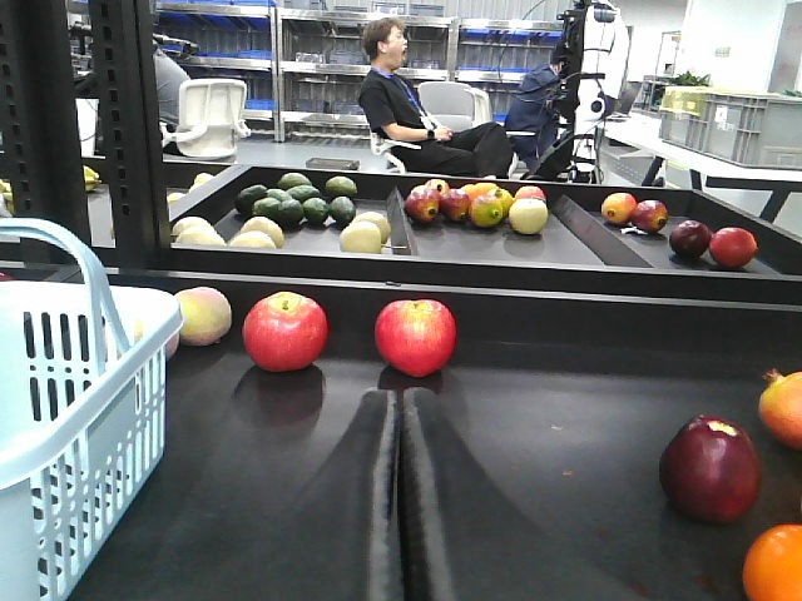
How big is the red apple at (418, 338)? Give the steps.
Physical size ~ 9.5 cm
Edges: (375, 338), (455, 338)
Apparent size = 455 - 375 = 80 px
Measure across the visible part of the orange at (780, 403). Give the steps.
Physical size ~ 6.9 cm
Edges: (780, 373), (780, 441)
Apparent size = 441 - 373 = 68 px
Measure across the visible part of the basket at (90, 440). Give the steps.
Physical size ~ 21.9 cm
Edges: (90, 251), (90, 561)
Apparent size = 561 - 251 = 310 px
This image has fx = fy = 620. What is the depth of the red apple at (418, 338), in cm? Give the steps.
Depth = focal length * physical size / apparent size = 620 * 9.5 / 80 = 73.6 cm
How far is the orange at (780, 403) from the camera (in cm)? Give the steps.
Depth = focal length * physical size / apparent size = 620 * 6.9 / 68 = 62.9 cm
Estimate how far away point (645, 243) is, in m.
1.34
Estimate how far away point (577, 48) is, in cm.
225.6
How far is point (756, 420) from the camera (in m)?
0.69
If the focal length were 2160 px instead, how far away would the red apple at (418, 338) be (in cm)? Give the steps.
Depth = focal length * physical size / apparent size = 2160 * 9.5 / 80 = 256.5 cm
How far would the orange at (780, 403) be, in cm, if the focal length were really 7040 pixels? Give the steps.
Depth = focal length * physical size / apparent size = 7040 * 6.9 / 68 = 714.4 cm
